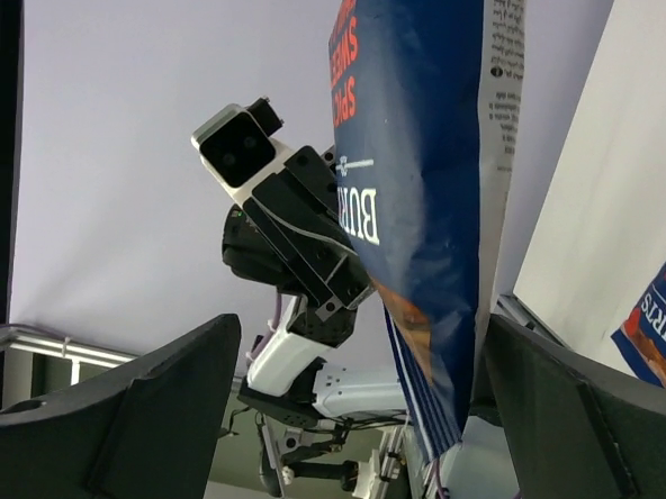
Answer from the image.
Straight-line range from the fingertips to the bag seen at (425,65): 3.2 inches.
